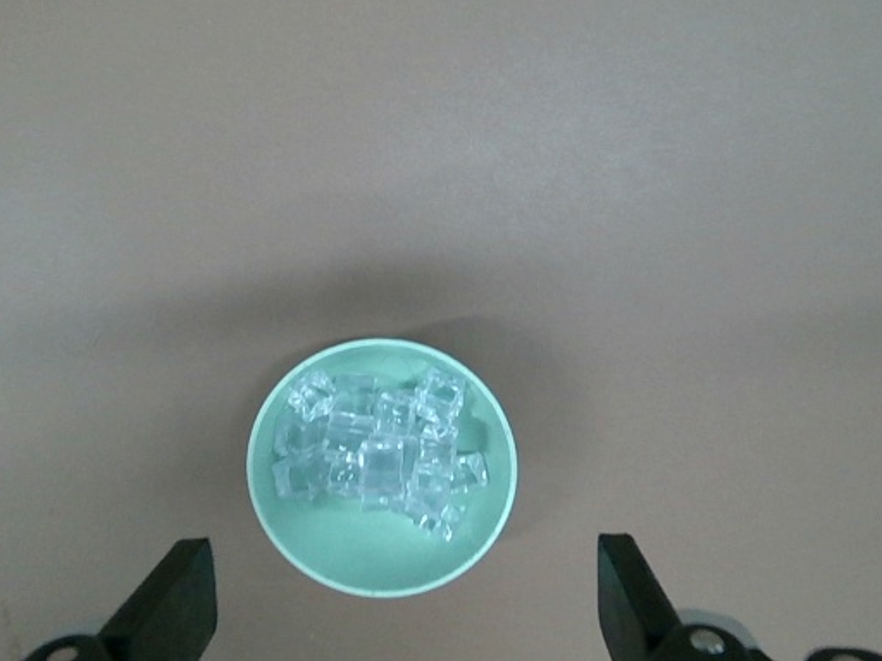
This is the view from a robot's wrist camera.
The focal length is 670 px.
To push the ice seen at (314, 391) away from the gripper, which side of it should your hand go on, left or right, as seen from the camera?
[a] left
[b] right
b
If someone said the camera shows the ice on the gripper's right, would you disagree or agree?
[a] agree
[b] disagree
b
